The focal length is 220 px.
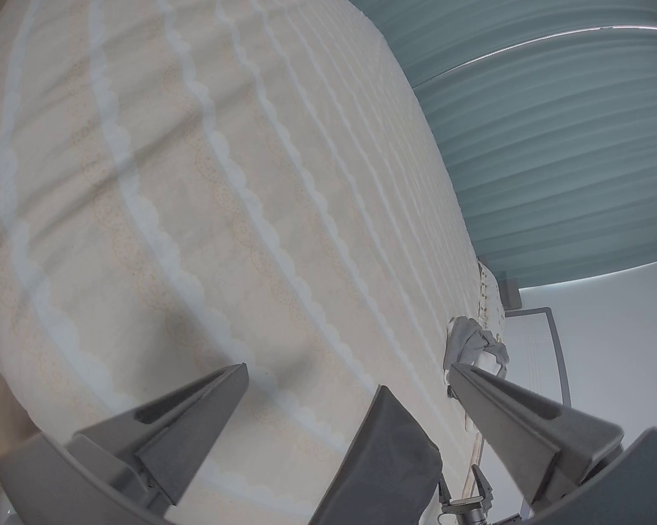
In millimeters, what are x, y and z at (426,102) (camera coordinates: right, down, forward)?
(626, -1056, 1164)

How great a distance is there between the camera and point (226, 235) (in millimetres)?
152

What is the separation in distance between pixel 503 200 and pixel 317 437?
66.46 inches

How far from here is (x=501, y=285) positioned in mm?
1449

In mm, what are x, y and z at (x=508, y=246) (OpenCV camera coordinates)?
(1330, -119, 1333)

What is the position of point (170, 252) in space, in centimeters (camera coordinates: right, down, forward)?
(-9.9, -0.6, 12.1)

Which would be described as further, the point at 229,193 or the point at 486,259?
the point at 486,259

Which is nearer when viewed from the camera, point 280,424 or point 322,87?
point 280,424

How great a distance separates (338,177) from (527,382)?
1365mm

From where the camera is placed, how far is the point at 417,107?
85.3 cm

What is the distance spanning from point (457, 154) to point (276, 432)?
1.651 m

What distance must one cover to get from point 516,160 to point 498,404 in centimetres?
166.2

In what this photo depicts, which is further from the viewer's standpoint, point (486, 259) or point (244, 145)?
point (486, 259)

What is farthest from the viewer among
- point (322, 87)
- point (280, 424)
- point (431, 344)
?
point (431, 344)

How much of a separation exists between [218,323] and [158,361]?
0.045 m

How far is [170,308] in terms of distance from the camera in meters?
0.116

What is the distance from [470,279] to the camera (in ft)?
2.931

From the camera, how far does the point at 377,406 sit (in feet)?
0.751

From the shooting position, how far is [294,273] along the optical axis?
0.193 meters

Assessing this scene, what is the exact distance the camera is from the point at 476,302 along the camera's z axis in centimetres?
91.1

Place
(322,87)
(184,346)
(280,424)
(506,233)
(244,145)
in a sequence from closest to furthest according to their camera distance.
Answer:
(184,346), (280,424), (244,145), (322,87), (506,233)

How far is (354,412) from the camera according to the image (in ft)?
0.698

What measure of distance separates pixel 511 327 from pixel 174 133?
5.676 feet
